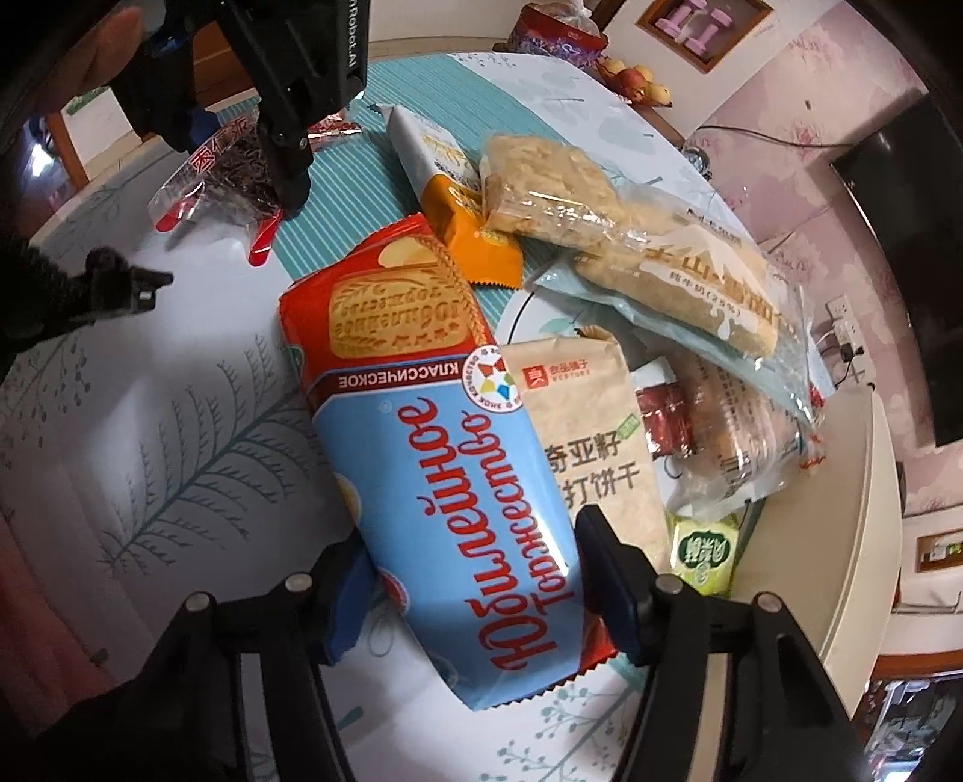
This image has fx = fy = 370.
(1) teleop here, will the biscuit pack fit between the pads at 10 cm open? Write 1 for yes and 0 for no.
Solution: 1
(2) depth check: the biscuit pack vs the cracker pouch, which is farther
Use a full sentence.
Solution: Of the biscuit pack and the cracker pouch, the one sitting further away is the cracker pouch.
